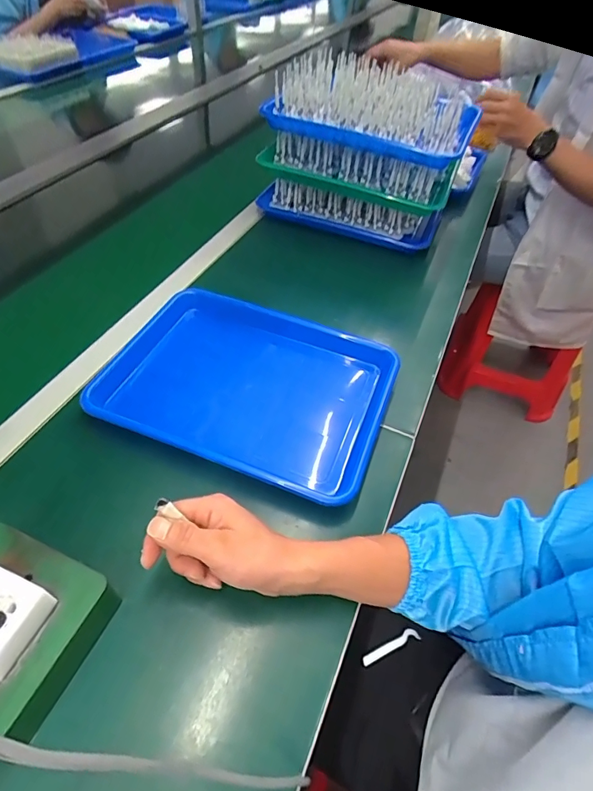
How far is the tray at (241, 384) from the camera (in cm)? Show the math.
Edges: (84, 388), (362, 480)
Physical size ≈ 36.4 cm
Size in pixels = √((362 − 84)² + (480 − 388)²) = 293 px
Focal length ≈ 440 px
Depth = focal length × physical size / size in pixels = 440 × 36.4 / 293 = 54.7 cm
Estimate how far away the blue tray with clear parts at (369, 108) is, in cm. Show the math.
Edges: (274, 80), (464, 128)
Physical size ≈ 31.6 cm
Size in pixels = √((464 − 274)² + (128 − 80)²) = 196 px
Depth = focal length × physical size / size in pixels = 440 × 31.6 / 196 = 70.9 cm
